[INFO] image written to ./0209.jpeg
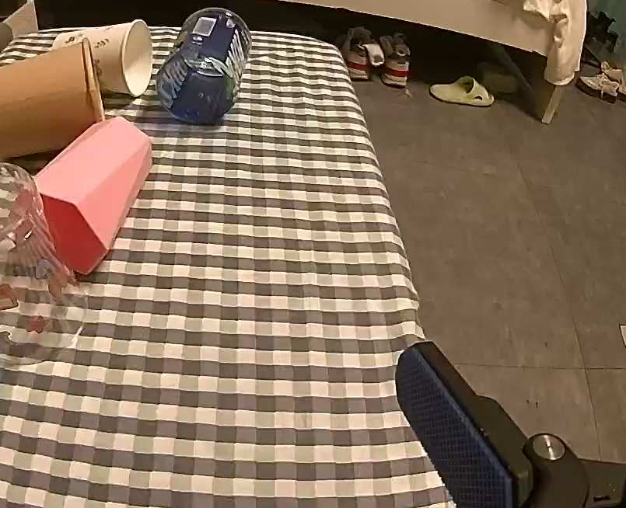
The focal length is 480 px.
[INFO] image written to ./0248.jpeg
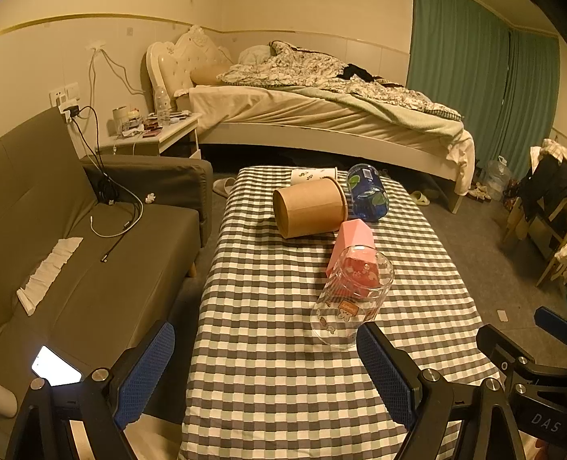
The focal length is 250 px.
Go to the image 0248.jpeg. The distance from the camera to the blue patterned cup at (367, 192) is 40.1 cm.
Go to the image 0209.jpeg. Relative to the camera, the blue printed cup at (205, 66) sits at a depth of 35.1 cm.
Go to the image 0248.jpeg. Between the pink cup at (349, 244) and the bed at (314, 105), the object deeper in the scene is the bed.
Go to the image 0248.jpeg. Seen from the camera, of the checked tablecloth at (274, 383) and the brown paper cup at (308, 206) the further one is the brown paper cup.
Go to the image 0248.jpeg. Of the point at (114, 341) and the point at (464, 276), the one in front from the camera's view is the point at (114, 341).
